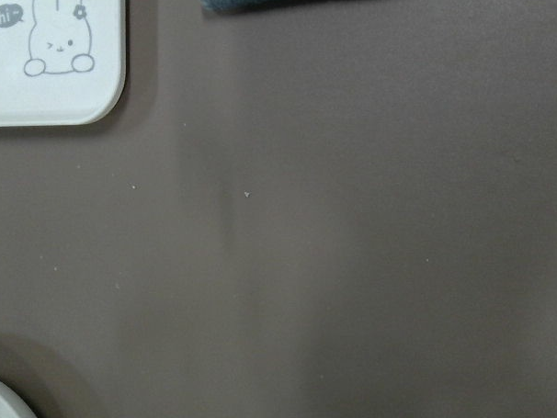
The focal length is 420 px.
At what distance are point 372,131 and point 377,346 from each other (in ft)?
0.391

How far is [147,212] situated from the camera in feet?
0.908

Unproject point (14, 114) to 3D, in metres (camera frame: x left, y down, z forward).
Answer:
(0.187, -0.067, 0.302)

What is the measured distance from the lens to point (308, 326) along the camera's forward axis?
0.815ft

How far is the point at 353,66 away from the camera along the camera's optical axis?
0.759 ft

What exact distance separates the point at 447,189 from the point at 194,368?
0.620 feet

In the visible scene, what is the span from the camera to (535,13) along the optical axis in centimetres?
20.4

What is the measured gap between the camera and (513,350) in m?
0.216

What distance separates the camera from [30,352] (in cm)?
31.4

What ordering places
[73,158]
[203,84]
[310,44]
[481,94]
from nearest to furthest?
[481,94] < [310,44] < [203,84] < [73,158]

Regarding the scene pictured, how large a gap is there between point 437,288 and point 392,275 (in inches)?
0.96

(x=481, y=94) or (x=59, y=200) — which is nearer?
(x=481, y=94)

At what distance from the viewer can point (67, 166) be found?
0.965 feet

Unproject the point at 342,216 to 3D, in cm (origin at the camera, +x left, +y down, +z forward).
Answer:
(-3.6, 0.4, 23.8)

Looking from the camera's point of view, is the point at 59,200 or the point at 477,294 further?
the point at 59,200

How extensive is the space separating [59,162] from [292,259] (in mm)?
178

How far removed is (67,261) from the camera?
299mm

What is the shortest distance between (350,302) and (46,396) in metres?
0.239

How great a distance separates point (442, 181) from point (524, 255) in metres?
0.054

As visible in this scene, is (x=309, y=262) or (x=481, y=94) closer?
(x=481, y=94)

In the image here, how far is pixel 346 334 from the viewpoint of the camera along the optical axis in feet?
0.792

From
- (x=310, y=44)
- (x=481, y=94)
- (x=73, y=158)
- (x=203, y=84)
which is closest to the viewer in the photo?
(x=481, y=94)

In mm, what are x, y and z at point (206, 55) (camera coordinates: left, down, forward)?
(44, -93, 257)
